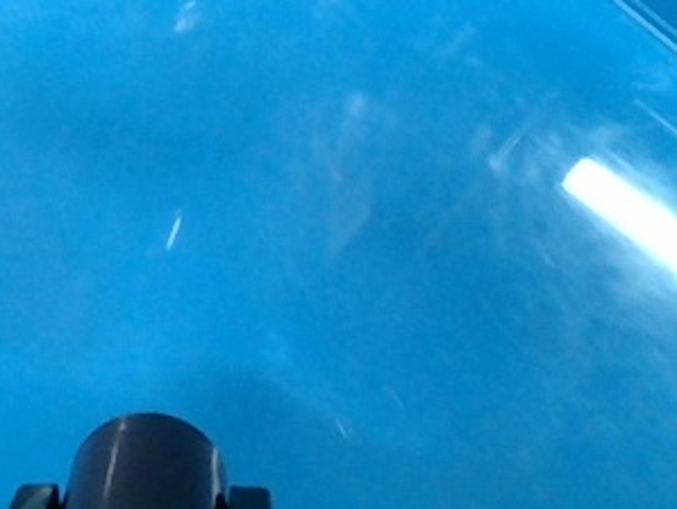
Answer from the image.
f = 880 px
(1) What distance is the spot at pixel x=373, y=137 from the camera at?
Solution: 8.0 inches
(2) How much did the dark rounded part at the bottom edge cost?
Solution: Can't tell from the photo.
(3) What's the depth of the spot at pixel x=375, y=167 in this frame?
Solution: 8.1 inches
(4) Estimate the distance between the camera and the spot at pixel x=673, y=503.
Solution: 9.5 inches
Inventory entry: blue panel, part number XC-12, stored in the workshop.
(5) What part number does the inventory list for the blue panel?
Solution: The inventory lists the blue panel's part number as XC-12.
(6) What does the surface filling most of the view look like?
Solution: A shiny, scuffed blue surface.
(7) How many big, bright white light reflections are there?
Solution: One.
